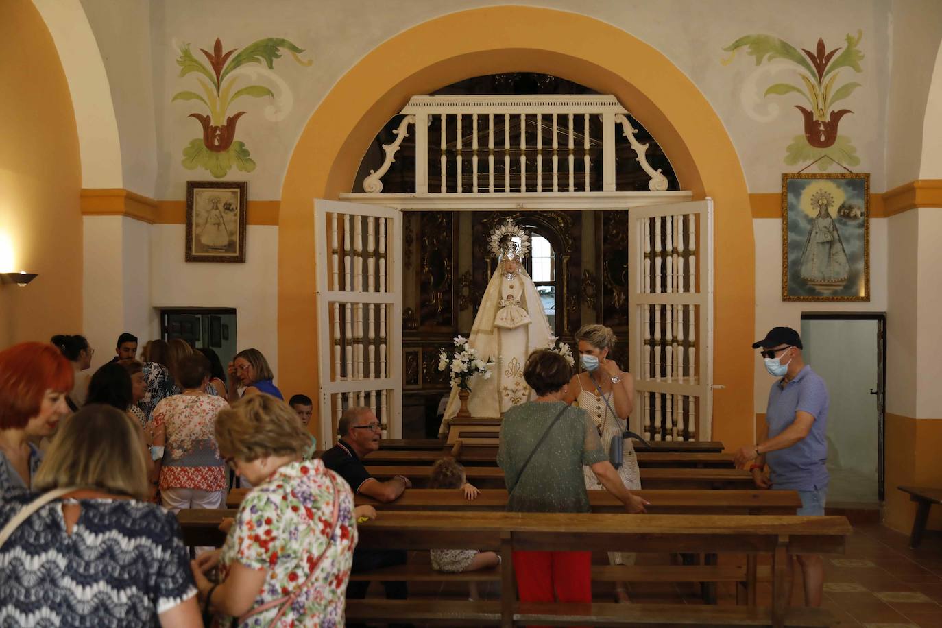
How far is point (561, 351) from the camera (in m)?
9.336
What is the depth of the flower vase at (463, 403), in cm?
949.2
